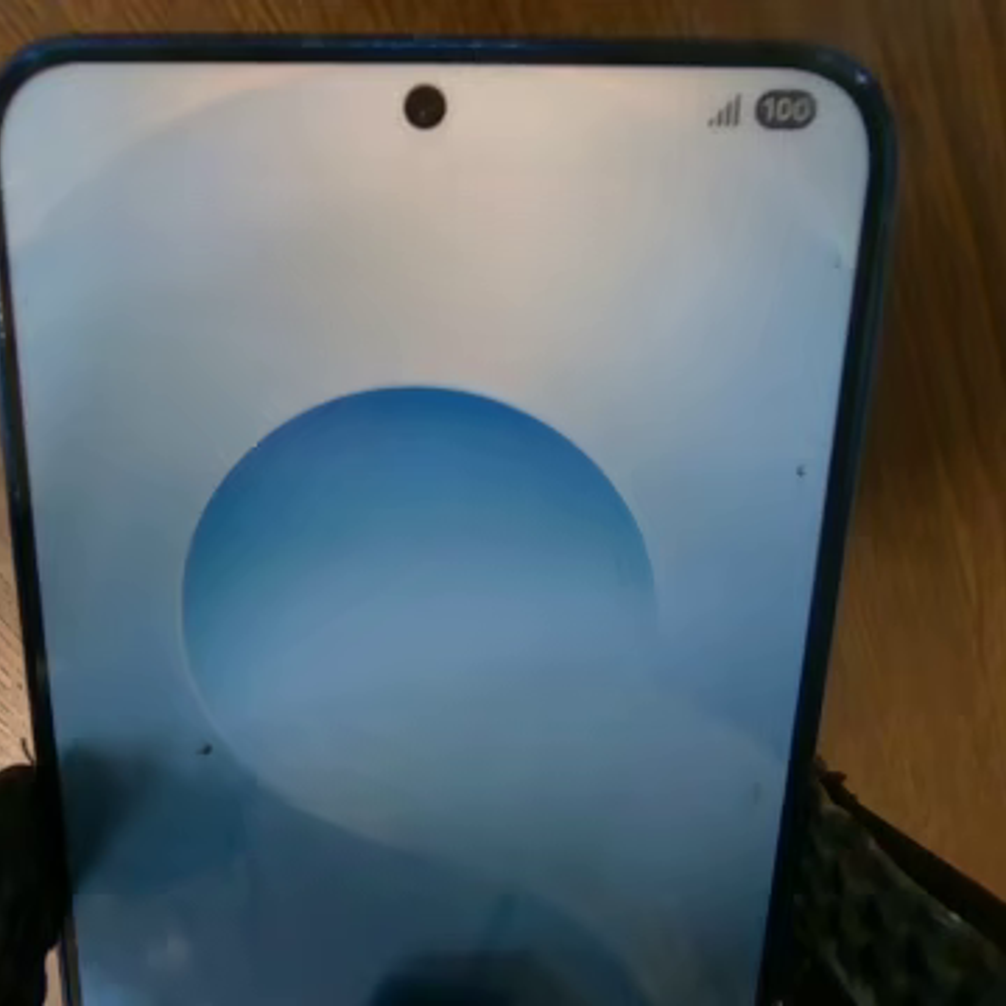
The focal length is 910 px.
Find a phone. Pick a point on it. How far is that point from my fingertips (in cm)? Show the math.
Where the fingertips would meet: at (429, 826), depth ≈ 9.5 cm
Phone: at (431, 292), depth ≈ 7.7 cm
Forward = object depth - fingertip depth = 7.7 - 9.5 = -1.8 cm
Right of the fingertips ≈ 0.0 cm
Down from the fingertips ≈ -5.2 cm
Distance = √(forward² + right² + down²) = √((-1.8)² + 0.0² + (-5.2)²) = 5.5 cm
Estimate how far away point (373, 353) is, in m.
0.079
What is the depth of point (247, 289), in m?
0.078
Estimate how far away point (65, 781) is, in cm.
8.9
